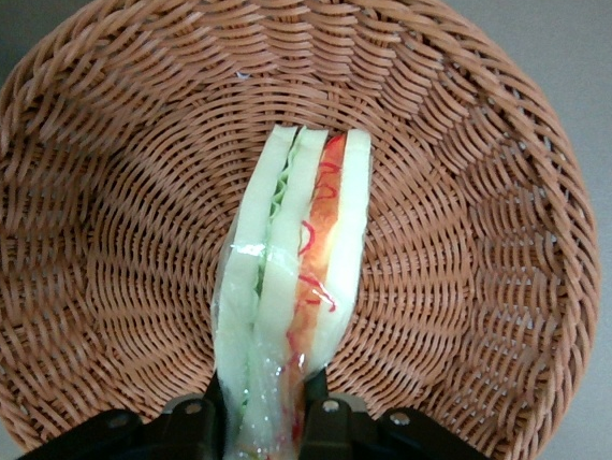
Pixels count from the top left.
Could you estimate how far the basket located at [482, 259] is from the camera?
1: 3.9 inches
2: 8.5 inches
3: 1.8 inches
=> 2
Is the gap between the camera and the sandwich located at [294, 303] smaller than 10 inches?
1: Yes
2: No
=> 1
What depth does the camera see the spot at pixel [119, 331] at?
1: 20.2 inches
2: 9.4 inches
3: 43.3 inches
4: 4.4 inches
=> 2
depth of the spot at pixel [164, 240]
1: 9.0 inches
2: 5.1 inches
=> 1
